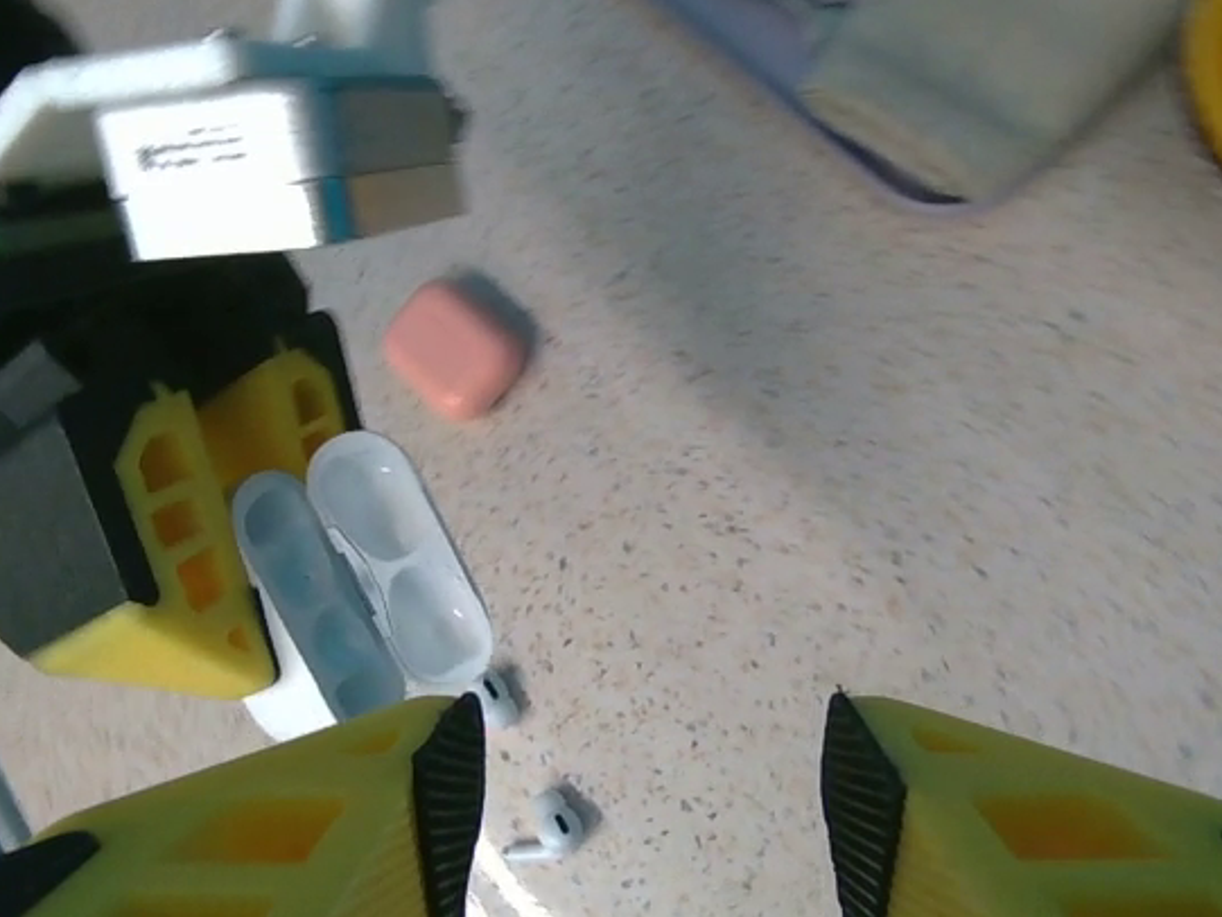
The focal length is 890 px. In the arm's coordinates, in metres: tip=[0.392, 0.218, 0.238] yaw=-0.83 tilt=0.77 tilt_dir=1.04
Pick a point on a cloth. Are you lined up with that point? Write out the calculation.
Cloth: at (983, 46)
Going straight down, the gripper lands at: (829, 677)
Offset right in the picture ≈ 0.069 m
Offset up in the picture ≈ 0.208 m
Picture right, in the arm's axes = (cos(yaw), sin(yaw)) = (cos(-0.83), sin(-0.83)) = (0.675, -0.738)
Picture up, in the arm's axes = (-sin(yaw), cos(yaw)) = (0.738, 0.675)
Move = offset right × picture right + offset up × picture up = 0.069 × (0.675, -0.738) + 0.208 × (0.738, 0.675) = (0.200, 0.089) m
Target = tip + move = (0.392, 0.218) + (0.200, 0.089) = (0.592, 0.307) m
Length of the move = √(0.200² + 0.089²) = 0.219 m
Lined up (within 0.02 m)? 0.219 ≥ 0.02, so no
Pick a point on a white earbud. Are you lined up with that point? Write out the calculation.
White earbud: at (556, 821)
Going straight down, the gripper lands at: (829, 677)
Offset right in the picture ≈ -0.097 m
Offset up in the picture ≈ -0.048 m
Picture right, in the arm's axes = (cos(yaw), sin(yaw)) = (cos(-0.83), sin(-0.83)) = (0.675, -0.738)
Picture up, in the arm's axes = (-sin(yaw), cos(yaw)) = (0.738, 0.675)
Move = offset right × picture right + offset up × picture up = -0.097 × (0.675, -0.738) + (-0.048) × (0.738, 0.675) = (-0.101, 0.039) m
Target = tip + move = (0.392, 0.218) + (-0.101, 0.039) = (0.291, 0.257) m
Length of the move = √((-0.101)² + 0.039²) = 0.108 m
Lined up (within 0.02 m)? 0.108 ≥ 0.02, so no
